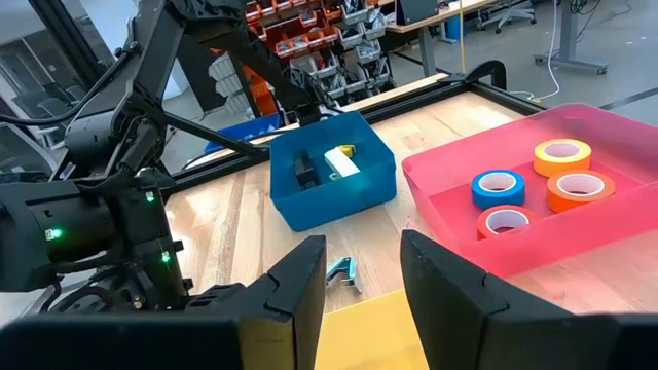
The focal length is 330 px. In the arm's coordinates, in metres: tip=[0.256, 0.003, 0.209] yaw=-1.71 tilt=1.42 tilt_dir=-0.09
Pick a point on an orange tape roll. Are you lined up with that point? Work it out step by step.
Orange tape roll: pixel (579, 188)
Where the gripper would land if lowered straight down: below the picture
Error right in the picture ≈ 0.221 m
Error up in the picture ≈ 0.239 m
Picture right, in the arm's axes = (cos(yaw), sin(yaw)) = (cos(-1.71), sin(-1.71)) = (-0.139, -0.990)
Picture up, in the arm's axes = (-sin(yaw), cos(yaw)) = (0.990, -0.139)
Move = error right * picture right + error up * picture up = 0.221 * (-0.139, -0.990) + 0.239 * (0.990, -0.139) = (0.206, -0.252) m
New position = tip + move = (0.256, 0.003) + (0.206, -0.252) = (0.462, -0.249) m
Distance to move = sqrt(0.206^2 + (-0.252)^2) = 0.325 m
Lined up (within 0.02 m)? 0.325 >= 0.02, so no
